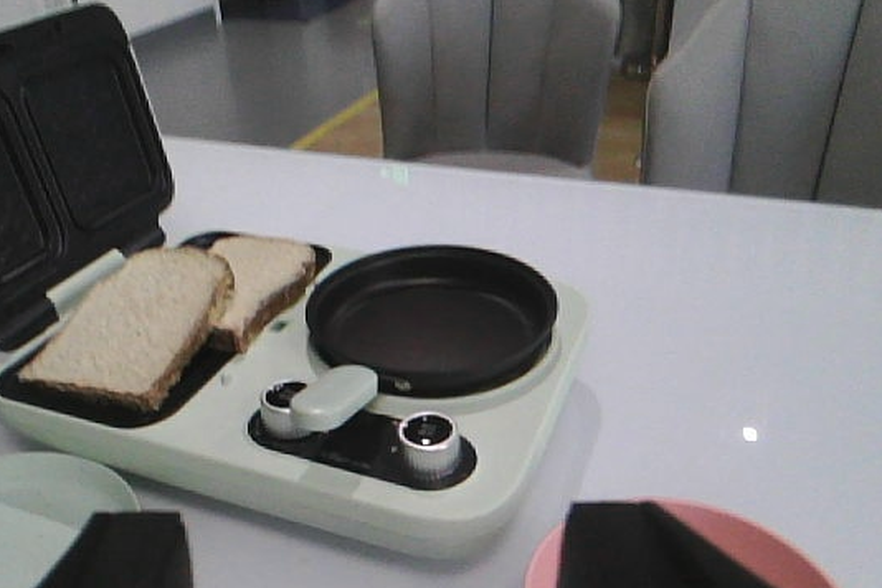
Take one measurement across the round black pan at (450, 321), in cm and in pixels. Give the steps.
Actual size ≈ 15.7 cm
Opposite edges: (308, 321), (554, 321)
Apparent size = 554 - 308 = 246 px
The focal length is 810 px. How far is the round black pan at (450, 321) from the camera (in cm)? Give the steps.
Depth = focal length * actual size / apparent size = 810 * 15.7 / 246 = 51.7 cm
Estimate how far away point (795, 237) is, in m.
0.74
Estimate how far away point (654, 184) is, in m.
1.20
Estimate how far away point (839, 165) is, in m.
1.17
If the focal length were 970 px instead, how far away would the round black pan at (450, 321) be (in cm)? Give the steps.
Depth = focal length * actual size / apparent size = 970 * 15.7 / 246 = 61.9 cm
